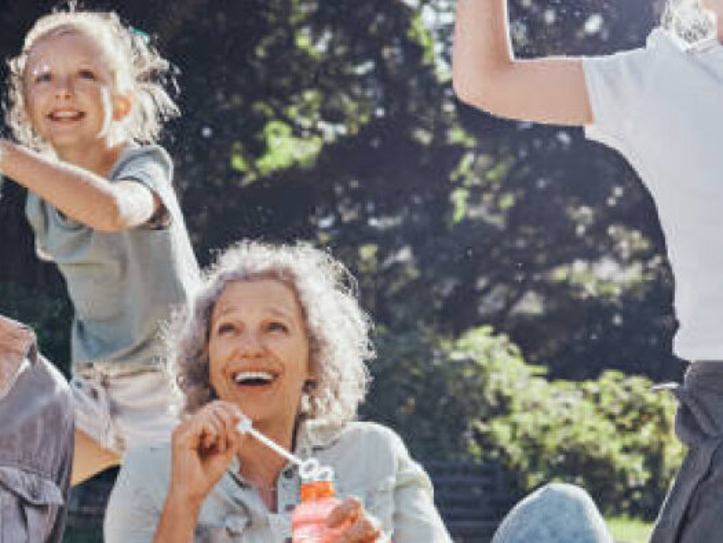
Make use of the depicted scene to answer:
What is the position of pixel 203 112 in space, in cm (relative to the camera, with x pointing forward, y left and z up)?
(1225, 123, 124)

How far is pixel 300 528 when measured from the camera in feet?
8.84

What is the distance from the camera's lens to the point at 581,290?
19145 mm

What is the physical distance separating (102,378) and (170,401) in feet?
0.65

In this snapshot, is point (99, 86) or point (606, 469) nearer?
point (99, 86)

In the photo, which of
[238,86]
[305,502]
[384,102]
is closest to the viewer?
[305,502]

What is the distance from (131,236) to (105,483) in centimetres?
581

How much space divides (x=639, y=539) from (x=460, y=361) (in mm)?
2055

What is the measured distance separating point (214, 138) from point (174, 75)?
1.23m

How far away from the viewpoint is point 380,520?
10.9 ft

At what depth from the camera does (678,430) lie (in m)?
2.64

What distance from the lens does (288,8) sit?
14262 mm

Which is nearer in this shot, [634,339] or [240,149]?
[240,149]

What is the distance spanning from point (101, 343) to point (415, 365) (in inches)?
260

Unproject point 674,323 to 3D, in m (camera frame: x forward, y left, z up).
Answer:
(17.66, -3.48, -0.57)

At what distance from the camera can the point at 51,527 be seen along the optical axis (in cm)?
271

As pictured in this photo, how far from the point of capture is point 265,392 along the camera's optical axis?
3560 millimetres

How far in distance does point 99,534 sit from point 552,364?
35.8 ft

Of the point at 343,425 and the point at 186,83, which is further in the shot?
the point at 186,83

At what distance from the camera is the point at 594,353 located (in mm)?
18756

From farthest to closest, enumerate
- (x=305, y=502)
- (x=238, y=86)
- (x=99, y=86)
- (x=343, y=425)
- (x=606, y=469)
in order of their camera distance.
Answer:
(x=238, y=86) > (x=606, y=469) > (x=99, y=86) > (x=343, y=425) > (x=305, y=502)

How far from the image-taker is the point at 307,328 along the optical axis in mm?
3686

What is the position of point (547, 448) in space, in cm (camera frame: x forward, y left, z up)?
(1090, -128, -122)
